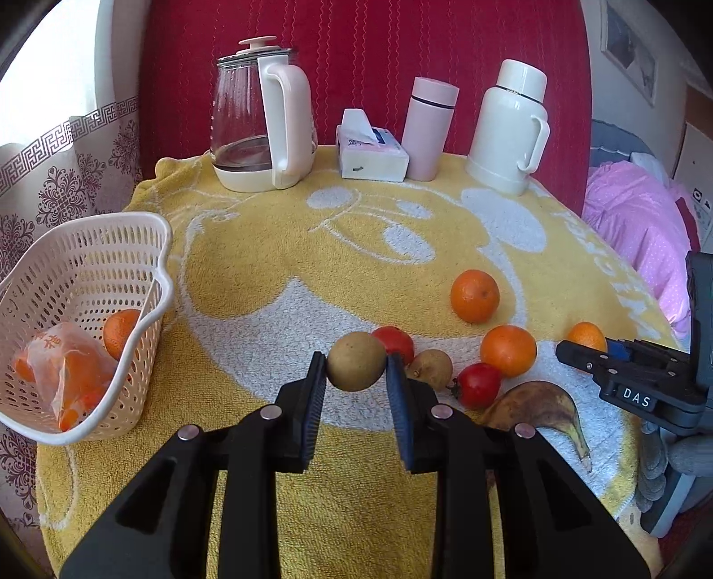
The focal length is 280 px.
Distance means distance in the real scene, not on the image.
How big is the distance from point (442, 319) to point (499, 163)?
35.0cm

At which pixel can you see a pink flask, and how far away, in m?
(428, 128), 0.329 m

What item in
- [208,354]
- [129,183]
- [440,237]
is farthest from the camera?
[129,183]

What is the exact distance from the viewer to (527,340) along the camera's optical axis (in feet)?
0.515

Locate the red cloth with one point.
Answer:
(401, 51)

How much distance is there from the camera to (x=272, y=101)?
241mm

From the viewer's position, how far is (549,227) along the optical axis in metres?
0.340

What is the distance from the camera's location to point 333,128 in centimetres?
68.1

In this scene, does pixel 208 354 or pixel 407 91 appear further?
pixel 407 91

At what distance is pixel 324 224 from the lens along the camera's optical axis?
261mm

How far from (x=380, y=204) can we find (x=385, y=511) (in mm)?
288

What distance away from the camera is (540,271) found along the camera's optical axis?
0.851 ft

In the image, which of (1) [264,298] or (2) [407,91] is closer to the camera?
(1) [264,298]

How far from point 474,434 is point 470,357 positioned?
123 millimetres

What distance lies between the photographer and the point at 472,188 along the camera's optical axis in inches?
15.04

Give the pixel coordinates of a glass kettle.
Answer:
[263,128]

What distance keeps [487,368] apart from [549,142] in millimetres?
1071

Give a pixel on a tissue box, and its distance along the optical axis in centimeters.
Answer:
(369, 152), 33.6 centimeters

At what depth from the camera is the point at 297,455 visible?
6.4 centimetres

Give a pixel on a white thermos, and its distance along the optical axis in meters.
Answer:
(509, 128), 0.341 meters

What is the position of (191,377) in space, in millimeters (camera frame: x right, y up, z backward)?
(-103, -55, -144)

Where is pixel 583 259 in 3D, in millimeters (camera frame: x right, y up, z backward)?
(322, 43, -293)

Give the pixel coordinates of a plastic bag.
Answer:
(70,370)
